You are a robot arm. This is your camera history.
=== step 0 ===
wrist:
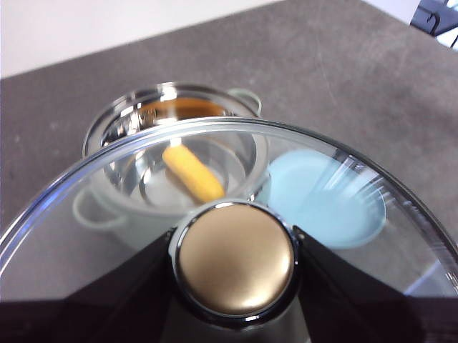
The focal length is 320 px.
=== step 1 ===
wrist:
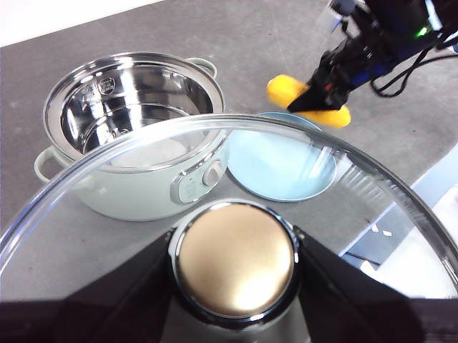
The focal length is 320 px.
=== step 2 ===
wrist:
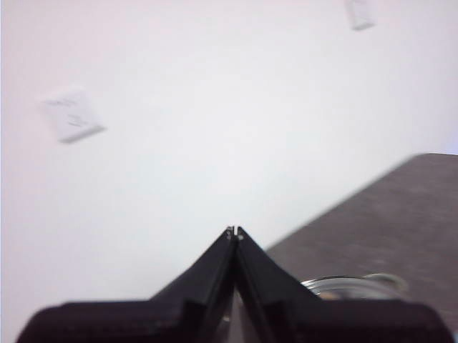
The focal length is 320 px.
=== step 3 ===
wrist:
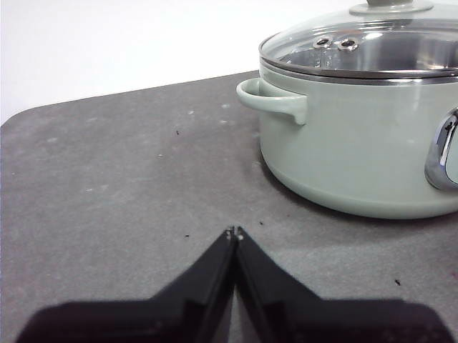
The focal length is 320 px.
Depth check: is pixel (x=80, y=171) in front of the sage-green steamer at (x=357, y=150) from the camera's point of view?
No.

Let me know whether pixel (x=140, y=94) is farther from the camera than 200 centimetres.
No.

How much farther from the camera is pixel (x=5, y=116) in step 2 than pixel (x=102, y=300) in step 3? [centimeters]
36.2 centimetres.

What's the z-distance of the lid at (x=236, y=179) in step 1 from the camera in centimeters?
Approximately 54.5 centimetres.

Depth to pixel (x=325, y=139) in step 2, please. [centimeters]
Approximately 99.3 centimetres.

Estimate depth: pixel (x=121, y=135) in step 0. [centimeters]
Approximately 47.4 centimetres.

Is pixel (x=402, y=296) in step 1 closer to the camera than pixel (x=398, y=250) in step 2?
Yes.

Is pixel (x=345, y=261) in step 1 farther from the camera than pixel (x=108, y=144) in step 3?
No.

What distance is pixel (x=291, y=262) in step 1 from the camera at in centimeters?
Approximately 10.0 centimetres.

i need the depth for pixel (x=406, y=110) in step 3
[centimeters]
Approximately 22.4 centimetres.

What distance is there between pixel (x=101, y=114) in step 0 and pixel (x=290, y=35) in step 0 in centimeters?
Approximately 60.7 centimetres.

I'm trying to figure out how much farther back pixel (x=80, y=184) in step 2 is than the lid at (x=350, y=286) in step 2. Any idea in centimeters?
Approximately 20.1 centimetres.

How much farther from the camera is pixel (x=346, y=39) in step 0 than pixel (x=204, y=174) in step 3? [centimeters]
46.7 centimetres.

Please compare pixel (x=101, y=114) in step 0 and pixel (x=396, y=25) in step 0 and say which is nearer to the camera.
Pixel (x=101, y=114) in step 0.

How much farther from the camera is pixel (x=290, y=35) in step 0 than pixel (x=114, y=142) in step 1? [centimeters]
69.8 centimetres.

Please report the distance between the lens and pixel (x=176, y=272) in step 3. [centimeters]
Approximately 27.7 centimetres.

